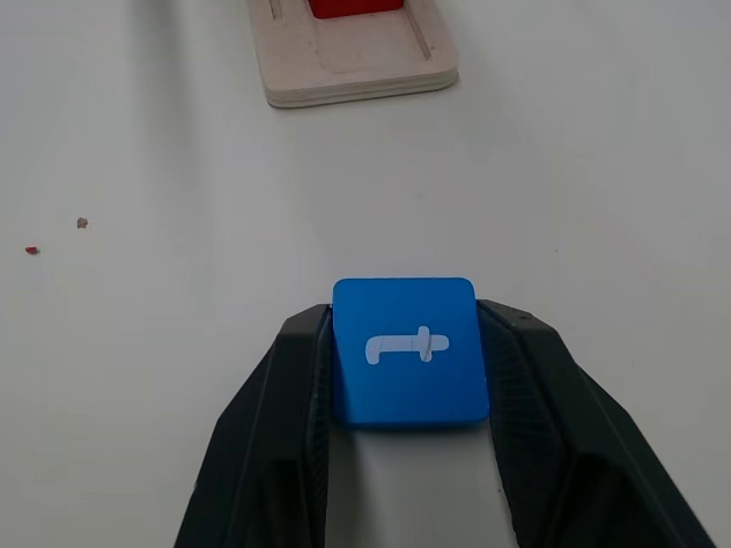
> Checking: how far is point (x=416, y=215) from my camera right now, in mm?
About 122 mm.
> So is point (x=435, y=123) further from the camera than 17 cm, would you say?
No.
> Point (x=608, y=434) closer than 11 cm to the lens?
Yes.
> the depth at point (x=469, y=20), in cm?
About 15.5 cm.
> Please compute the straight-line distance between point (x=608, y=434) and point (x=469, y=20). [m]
About 0.143 m.
